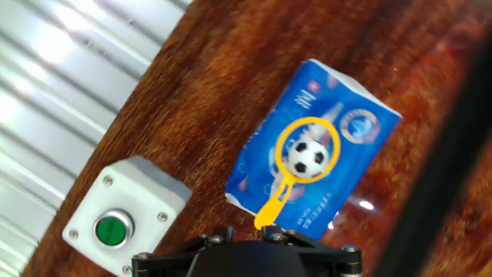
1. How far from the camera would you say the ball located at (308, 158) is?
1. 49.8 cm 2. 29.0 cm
2
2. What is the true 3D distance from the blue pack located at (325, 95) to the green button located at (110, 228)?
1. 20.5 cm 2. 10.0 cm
1
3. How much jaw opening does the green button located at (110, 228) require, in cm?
2.3 cm
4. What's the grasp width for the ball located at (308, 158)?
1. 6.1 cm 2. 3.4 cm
2
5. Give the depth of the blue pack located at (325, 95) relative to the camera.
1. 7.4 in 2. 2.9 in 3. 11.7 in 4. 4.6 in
3
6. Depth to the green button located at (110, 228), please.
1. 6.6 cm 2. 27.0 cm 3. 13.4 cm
2
